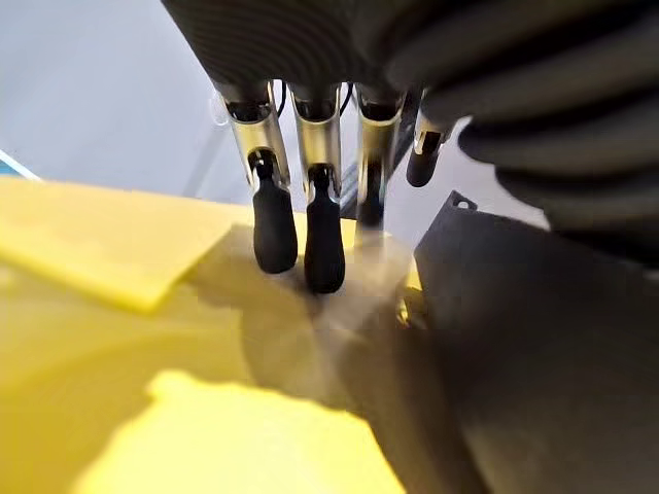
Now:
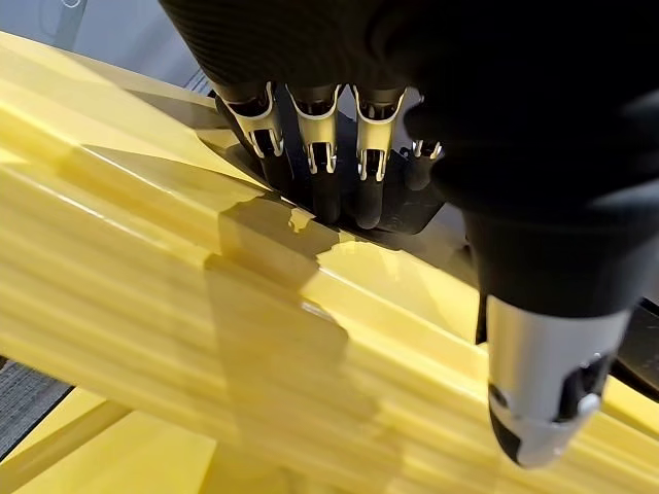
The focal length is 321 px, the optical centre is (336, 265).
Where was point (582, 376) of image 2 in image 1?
on the gripper
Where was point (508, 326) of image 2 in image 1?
moved
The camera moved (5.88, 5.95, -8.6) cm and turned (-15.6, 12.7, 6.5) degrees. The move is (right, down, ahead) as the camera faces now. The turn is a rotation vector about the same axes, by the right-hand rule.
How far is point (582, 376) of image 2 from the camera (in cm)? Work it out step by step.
Same point in image 1: it moves with the camera, so can't triangulate
Estimated depth: about 6.3 cm
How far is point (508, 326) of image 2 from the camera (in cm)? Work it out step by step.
Same point in image 1: it moved, so can't triangulate
Estimated depth: about 6.5 cm
